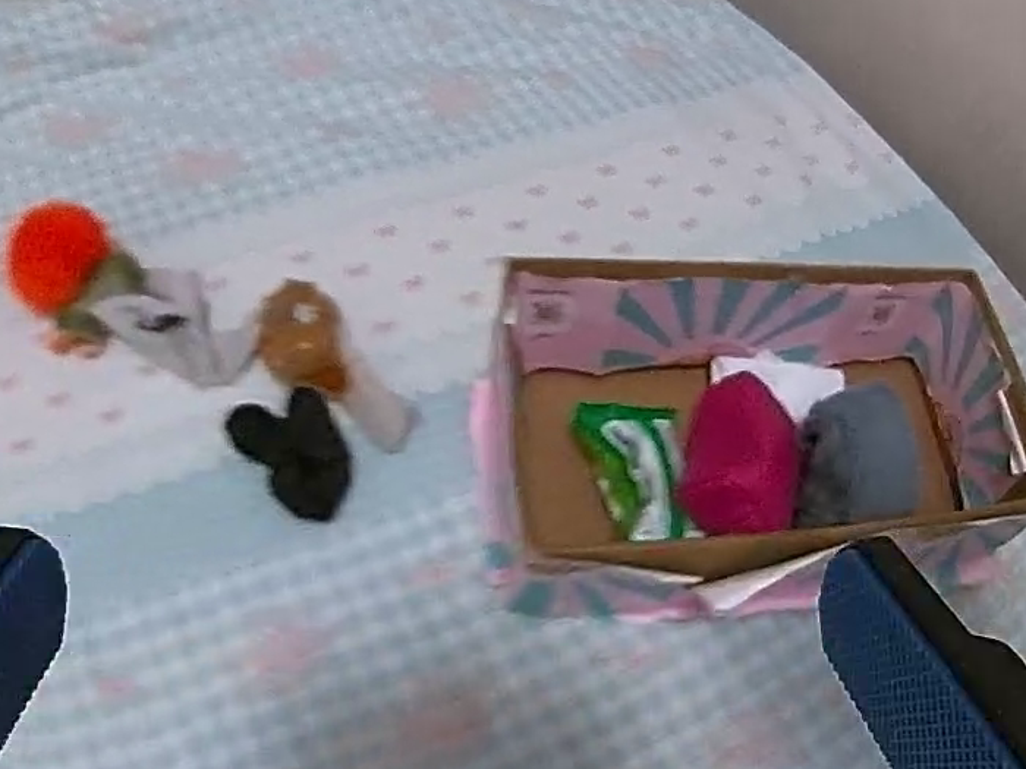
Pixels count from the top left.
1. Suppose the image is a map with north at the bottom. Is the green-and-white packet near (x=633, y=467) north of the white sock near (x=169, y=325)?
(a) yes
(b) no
(a) yes
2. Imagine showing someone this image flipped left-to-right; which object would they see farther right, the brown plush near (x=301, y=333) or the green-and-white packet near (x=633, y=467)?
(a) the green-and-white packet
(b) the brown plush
(b) the brown plush
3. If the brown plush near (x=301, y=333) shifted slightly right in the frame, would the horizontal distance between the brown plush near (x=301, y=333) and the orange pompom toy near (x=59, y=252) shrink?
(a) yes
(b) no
(b) no
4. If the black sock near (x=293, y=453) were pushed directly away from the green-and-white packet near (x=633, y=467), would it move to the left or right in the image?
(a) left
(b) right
(a) left
